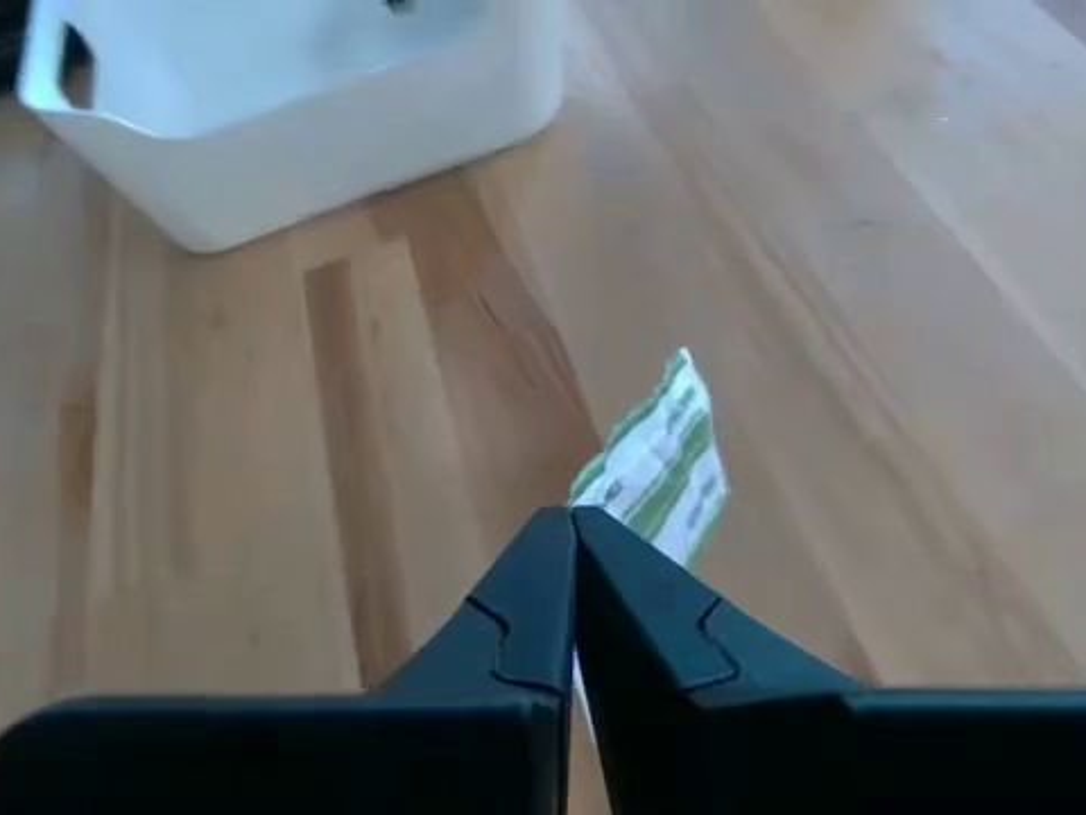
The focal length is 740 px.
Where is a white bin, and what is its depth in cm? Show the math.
Location: (306, 139)
Opposite edges: (48, 125), (544, 125)
Apparent size = 544 - 48 = 496 px
Actual size ≈ 18.2 cm
Distance = focal length * actual size / apparent size = 740 * 18.2 / 496 = 27.2 cm
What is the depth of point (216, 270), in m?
0.307
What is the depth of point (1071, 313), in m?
0.220
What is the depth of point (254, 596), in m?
0.228
